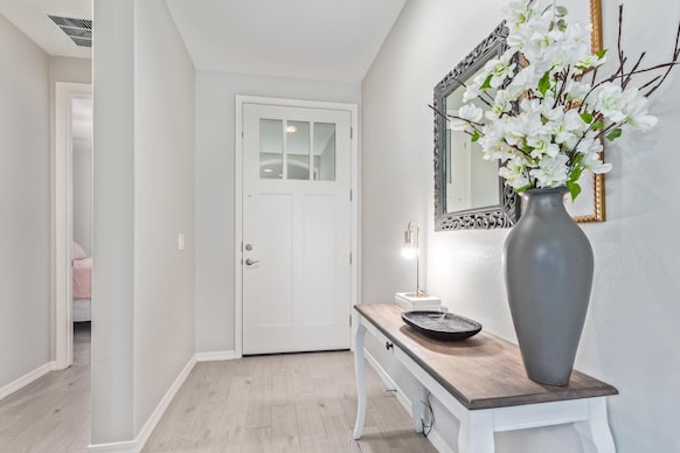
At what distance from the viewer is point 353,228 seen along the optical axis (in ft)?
10.7

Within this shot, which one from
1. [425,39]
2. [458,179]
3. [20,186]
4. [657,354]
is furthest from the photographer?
[20,186]

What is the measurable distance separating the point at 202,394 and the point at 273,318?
3.00 ft

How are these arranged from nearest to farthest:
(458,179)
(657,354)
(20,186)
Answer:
(657,354), (458,179), (20,186)

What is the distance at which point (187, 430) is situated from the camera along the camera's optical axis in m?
1.86

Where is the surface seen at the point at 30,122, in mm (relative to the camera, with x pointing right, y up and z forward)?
(-2277, 767, 2504)

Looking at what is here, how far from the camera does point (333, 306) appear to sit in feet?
10.5

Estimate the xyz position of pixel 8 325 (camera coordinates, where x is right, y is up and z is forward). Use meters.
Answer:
(-2.26, -0.67, 2.28)

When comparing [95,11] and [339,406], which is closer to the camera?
[95,11]

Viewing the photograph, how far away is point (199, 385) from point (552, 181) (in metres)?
2.56

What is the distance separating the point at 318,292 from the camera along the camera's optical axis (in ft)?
10.5

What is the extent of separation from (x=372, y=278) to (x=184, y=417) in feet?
5.46

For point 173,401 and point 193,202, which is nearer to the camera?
point 173,401

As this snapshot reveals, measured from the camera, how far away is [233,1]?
2.22 metres

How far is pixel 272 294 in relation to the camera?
310 centimetres

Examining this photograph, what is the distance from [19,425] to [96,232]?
128 cm

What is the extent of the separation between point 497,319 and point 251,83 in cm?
284

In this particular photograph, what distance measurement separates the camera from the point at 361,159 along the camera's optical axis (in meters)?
3.24

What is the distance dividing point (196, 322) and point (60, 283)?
1.09 m

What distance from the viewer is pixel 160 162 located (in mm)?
2084

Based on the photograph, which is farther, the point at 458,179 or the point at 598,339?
the point at 458,179

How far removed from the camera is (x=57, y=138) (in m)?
2.69

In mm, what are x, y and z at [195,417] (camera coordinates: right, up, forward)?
(-860, -1138, 1994)
